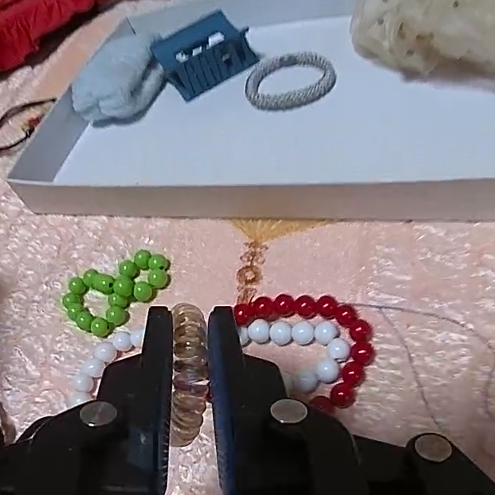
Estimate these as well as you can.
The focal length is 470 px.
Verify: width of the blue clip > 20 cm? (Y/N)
N.
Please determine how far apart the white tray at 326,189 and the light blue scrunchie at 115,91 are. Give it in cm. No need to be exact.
That's roughly 18 cm.
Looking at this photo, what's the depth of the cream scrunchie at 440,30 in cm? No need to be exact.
Somewhere near 22 cm.
